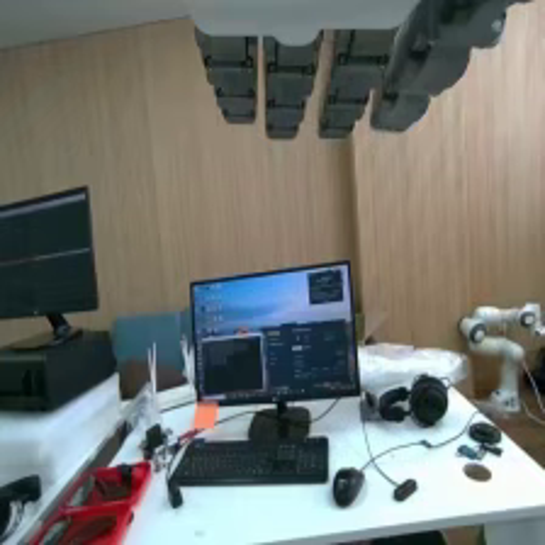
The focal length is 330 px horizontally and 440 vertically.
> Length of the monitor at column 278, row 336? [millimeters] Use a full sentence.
The object referred to as the monitor at column 278, row 336 is roughly 535 mm long.
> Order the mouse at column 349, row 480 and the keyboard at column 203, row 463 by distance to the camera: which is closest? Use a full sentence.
Between the keyboard at column 203, row 463 and the mouse at column 349, row 480, the nearer to the camera turns out to be the mouse.
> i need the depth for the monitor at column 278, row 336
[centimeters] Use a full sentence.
In this image, the depth of the monitor at column 278, row 336 is roughly 109.9 cm.
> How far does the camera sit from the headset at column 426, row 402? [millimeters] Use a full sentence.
The distance from the camera to the headset at column 426, row 402 is 1020 mm.
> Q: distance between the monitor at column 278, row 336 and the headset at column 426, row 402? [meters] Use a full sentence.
The Euclidean distance from the monitor at column 278, row 336 to the headset at column 426, row 402 measures 0.484 m.
